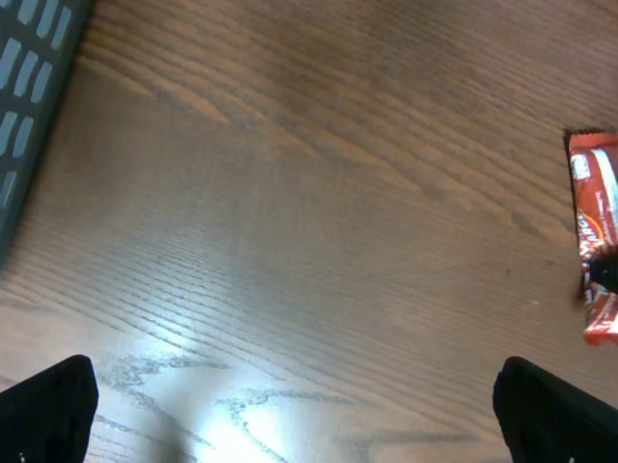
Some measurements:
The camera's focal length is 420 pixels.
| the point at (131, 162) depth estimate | 0.32 meters |
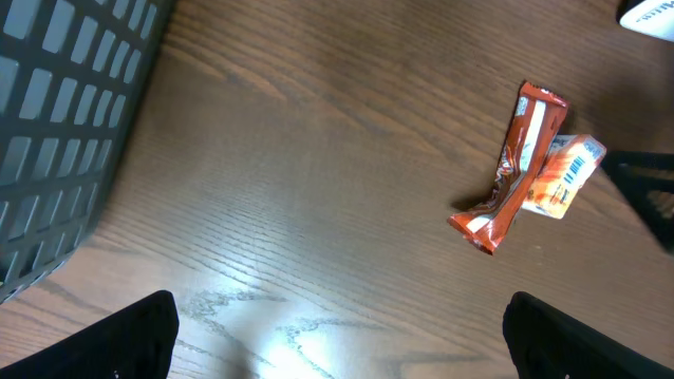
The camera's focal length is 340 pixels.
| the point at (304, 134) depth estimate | 0.33 meters |
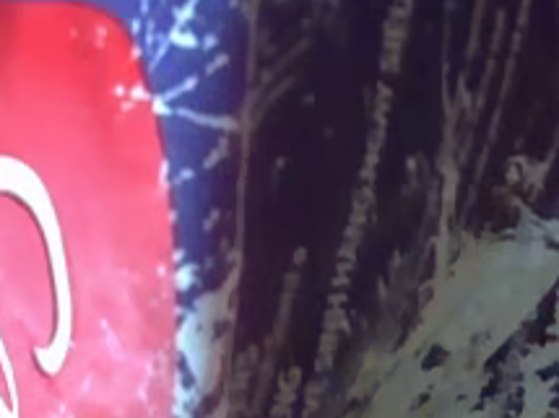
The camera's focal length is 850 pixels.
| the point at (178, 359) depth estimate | 0.06 meters |
